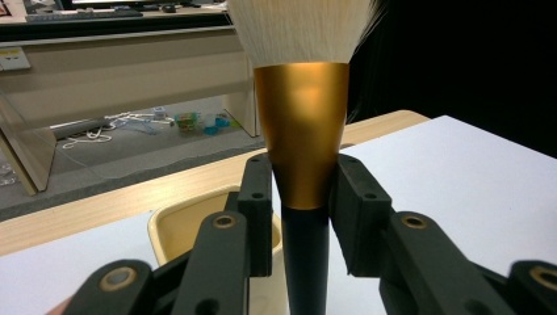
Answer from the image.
So how long's the gold ferrule? I need it in centimetres. Tell me briefly.
Answer:
The longest measurement of the gold ferrule is around 4.2 cm.
Grasp planning: width of the gold ferrule? I need it in centimetres. Tell me briefly.
Answer:
The physical width of the gold ferrule comes out to 2.2 cm.
